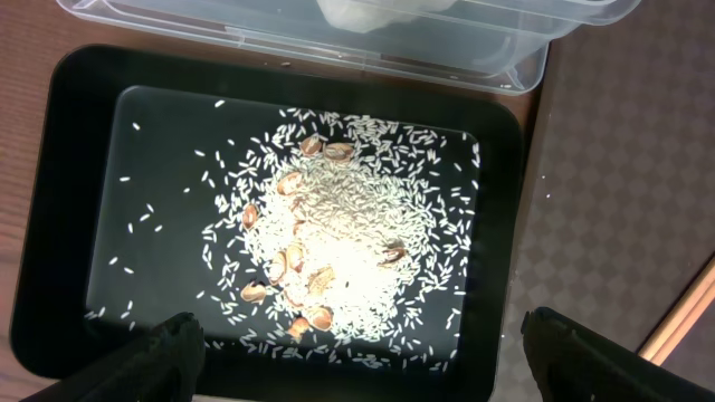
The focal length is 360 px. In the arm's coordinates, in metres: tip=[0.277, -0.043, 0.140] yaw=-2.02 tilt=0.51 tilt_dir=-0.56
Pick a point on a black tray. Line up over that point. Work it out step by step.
Black tray: pixel (58, 344)
Spot straight below the gripper: (343, 264)
Error right in the image ≈ -0.170 m
Error up in the image ≈ -0.048 m
Image right, in the arm's axes = (cos(yaw), sin(yaw)) = (cos(-2.02), sin(-2.02)) = (-0.434, -0.901)
Image up, in the arm's axes = (-sin(yaw), cos(yaw)) = (0.901, -0.434)
Move = error right · image right + error up · image up = -0.170 · (-0.434, -0.901) + (-0.048) · (0.901, -0.434) = (0.031, 0.174) m
Target = tip + move = (0.277, -0.043) + (0.031, 0.174) = (0.308, 0.131) m
Distance to move = √(0.031² + 0.174²) = 0.177 m
Lined up to begin with (within 0.02 m)? 0.177 ≥ 0.02, so no
